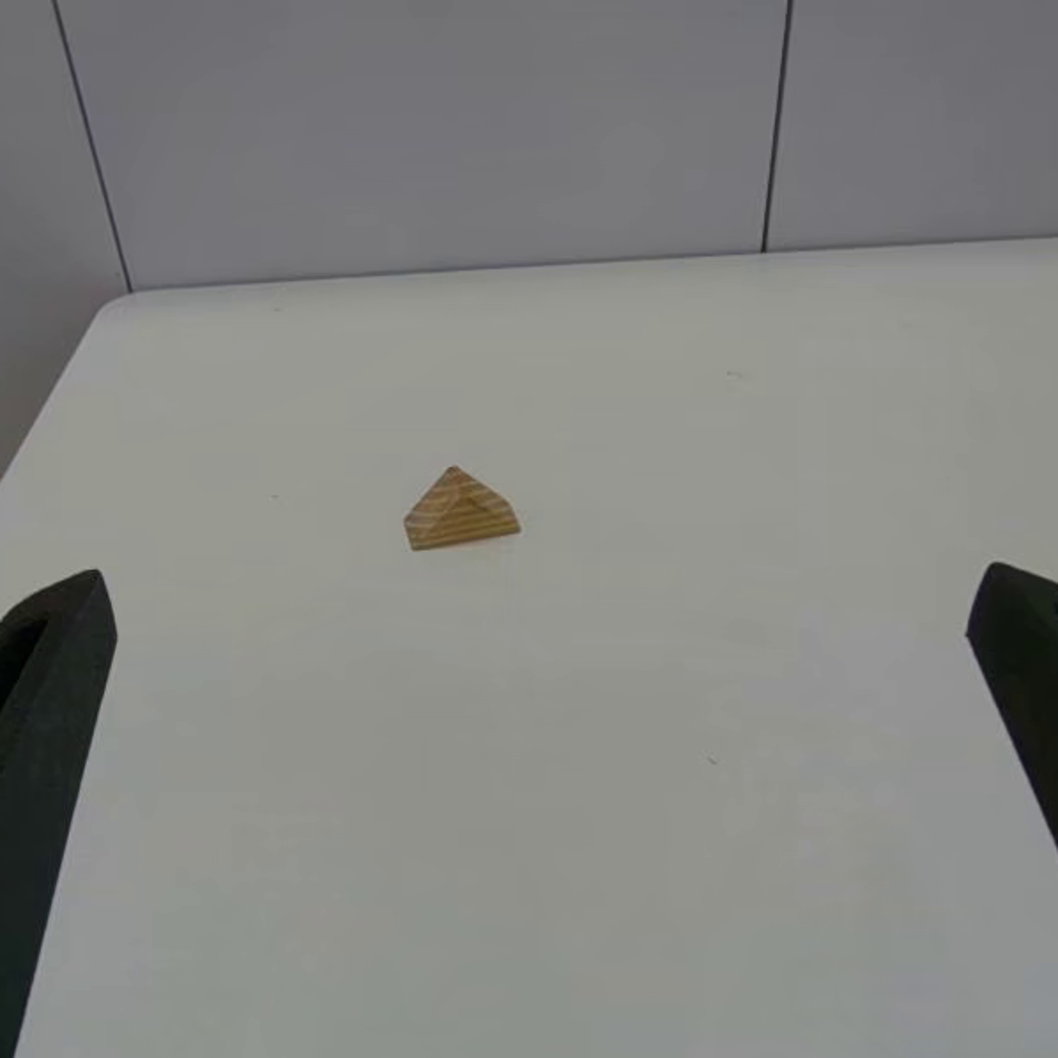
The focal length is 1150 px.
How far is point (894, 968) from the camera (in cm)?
33.1
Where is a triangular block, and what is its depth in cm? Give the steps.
Position in the image: (462, 510)
Opposite edges: (410, 513), (502, 497)
Apparent span = √((502 - 410)² + (513 - 497)²) = 93 px
True span ≈ 4.1 cm
Depth = focal length × true span / apparent span = 1150 × 4.1 / 93 = 50.7 cm
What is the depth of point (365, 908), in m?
0.356
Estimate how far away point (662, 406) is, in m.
0.577
